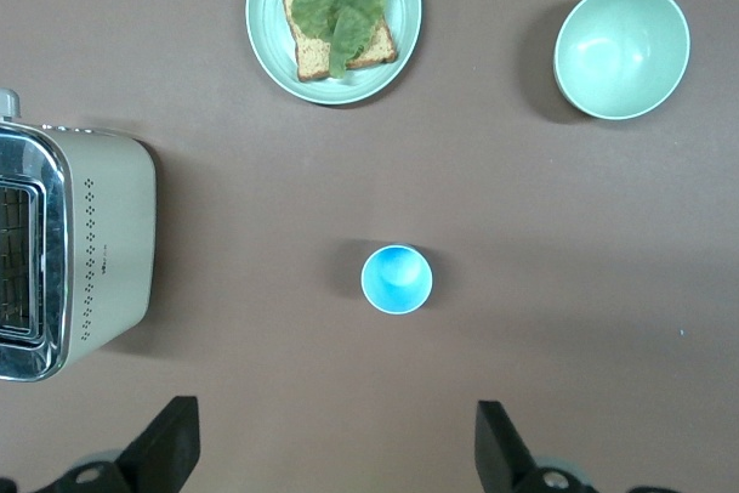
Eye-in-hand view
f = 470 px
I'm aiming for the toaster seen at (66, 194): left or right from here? I'm going with left.
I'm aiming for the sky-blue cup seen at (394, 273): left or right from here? I'm going with right.
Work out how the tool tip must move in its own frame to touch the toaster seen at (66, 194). Move the gripper 269mm to the left, 88mm up and 275mm forward.
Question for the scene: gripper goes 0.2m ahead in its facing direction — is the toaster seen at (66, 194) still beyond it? yes
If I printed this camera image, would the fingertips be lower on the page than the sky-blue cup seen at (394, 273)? Yes.
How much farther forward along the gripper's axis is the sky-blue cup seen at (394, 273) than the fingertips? The sky-blue cup seen at (394, 273) is 430mm ahead.
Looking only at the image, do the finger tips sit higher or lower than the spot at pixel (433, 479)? In the image, the finger tips appear higher than the spot at pixel (433, 479).
